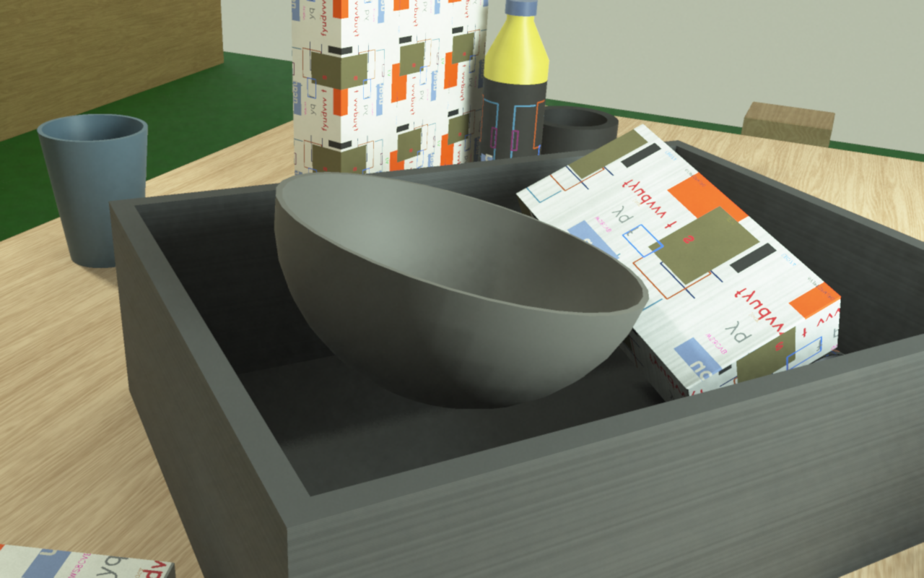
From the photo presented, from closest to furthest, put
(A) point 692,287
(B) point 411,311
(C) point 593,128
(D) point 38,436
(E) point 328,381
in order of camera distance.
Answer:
1. (B) point 411,311
2. (A) point 692,287
3. (D) point 38,436
4. (E) point 328,381
5. (C) point 593,128

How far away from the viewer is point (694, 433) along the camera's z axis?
35.2 centimetres

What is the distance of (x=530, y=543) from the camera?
333 millimetres

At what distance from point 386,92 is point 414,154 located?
0.263 ft

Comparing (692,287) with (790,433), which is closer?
(790,433)

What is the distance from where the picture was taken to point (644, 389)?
1.950 feet

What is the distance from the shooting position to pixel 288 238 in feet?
1.316

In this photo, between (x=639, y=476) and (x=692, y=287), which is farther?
(x=692, y=287)

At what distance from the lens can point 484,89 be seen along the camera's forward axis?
0.913 metres

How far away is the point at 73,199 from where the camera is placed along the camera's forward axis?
0.690m

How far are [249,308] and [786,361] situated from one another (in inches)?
12.10

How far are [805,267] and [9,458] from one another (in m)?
0.425

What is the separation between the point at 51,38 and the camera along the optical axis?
13.502 ft

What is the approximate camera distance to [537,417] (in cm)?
55.7

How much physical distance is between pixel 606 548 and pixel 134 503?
0.809 feet

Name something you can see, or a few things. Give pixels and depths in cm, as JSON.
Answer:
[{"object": "bottle", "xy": [514, 87], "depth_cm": 89.0}, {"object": "box", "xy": [690, 268], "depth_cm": 49.2}]

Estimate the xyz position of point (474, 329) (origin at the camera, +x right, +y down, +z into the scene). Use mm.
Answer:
(5, 16, 369)

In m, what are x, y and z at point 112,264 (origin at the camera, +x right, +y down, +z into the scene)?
(-0.267, -0.019, 0.722)
